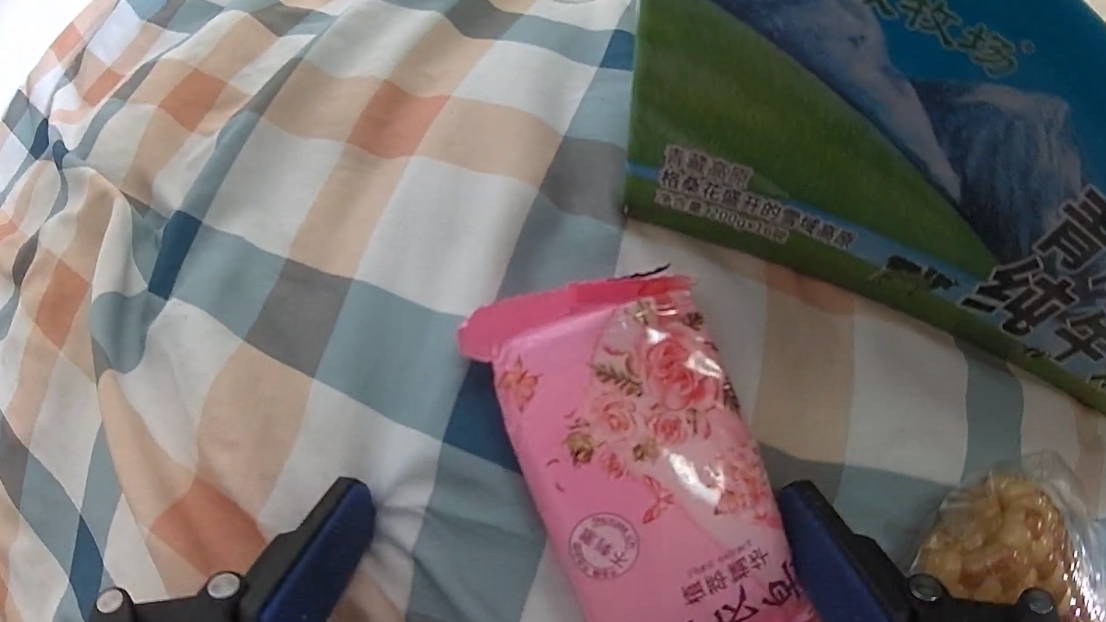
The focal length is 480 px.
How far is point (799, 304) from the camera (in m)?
0.121
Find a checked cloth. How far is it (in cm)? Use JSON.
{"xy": [275, 217], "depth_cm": 13.0}
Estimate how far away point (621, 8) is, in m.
0.185
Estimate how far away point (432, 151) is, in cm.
13.7
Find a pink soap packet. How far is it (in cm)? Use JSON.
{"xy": [641, 481], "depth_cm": 8.7}
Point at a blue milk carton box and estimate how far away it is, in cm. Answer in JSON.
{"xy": [921, 69], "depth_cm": 5.8}
